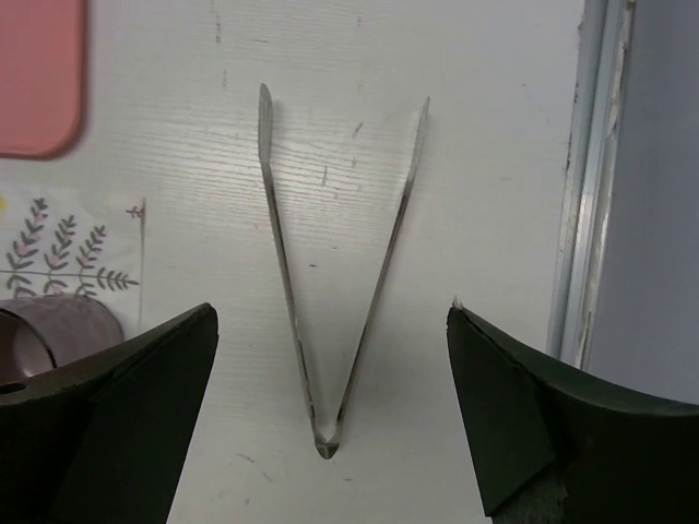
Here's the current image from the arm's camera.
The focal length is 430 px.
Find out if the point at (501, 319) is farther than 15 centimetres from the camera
Yep
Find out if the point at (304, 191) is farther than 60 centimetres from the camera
Nope
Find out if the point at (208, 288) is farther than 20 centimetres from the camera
Yep
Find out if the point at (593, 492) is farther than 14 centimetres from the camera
Nope
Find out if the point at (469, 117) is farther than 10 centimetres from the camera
Yep
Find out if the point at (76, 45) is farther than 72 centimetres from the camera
Nope
